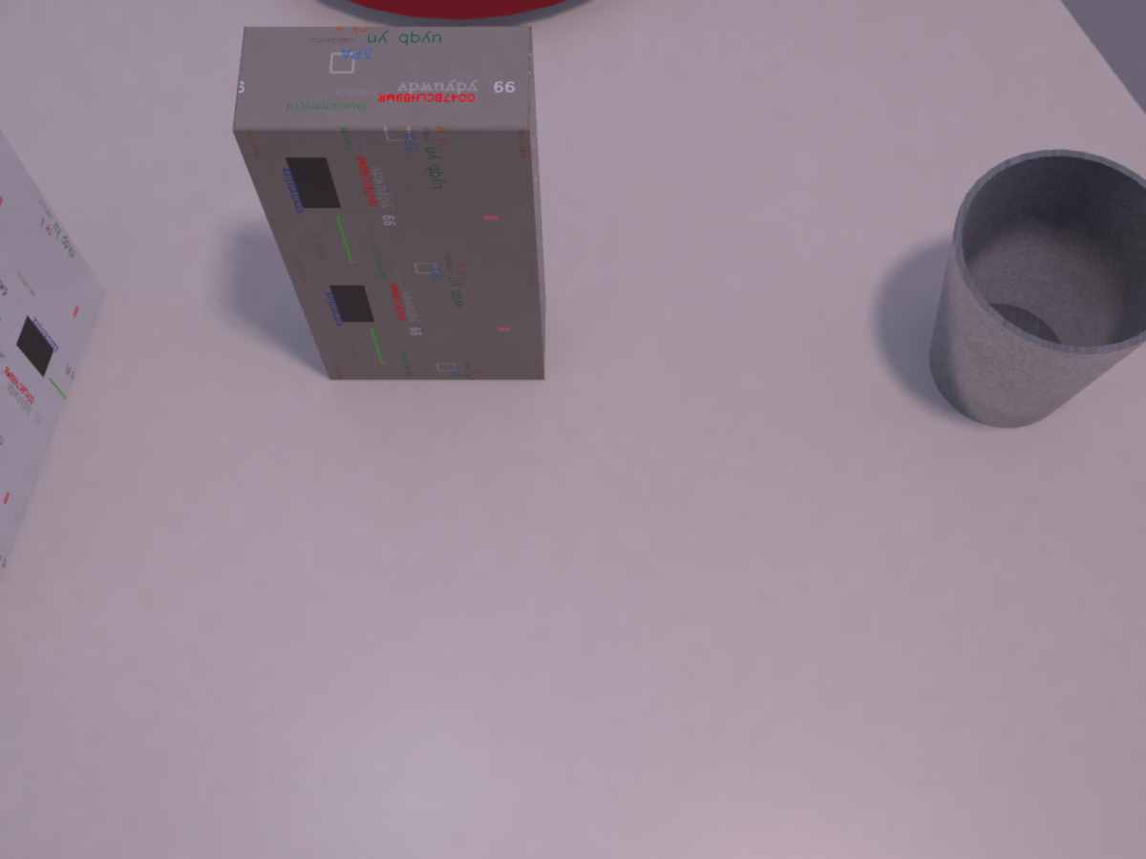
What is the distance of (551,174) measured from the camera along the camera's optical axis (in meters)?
0.660

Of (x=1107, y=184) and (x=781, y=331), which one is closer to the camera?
(x=1107, y=184)

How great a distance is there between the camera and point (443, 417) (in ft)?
2.011

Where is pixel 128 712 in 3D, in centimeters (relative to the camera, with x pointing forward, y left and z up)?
(56.5, 17.6, -11.2)

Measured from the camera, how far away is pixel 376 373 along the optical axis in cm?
61.3

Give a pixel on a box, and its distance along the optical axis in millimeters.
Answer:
(402, 194), 481 millimeters

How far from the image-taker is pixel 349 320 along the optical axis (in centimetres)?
56.7

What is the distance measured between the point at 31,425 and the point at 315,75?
0.225m

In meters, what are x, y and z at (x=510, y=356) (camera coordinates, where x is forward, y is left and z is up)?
(0.597, 0.026, 0.031)

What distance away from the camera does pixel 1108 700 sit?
56.4 cm

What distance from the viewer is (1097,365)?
1.732 ft

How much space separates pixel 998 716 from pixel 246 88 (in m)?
0.367

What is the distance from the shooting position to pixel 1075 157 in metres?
0.545

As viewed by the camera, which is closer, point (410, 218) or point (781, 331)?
point (410, 218)

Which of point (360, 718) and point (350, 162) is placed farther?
point (360, 718)

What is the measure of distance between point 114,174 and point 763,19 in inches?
12.55

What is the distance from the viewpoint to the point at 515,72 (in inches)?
17.88

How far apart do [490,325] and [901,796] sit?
245 mm
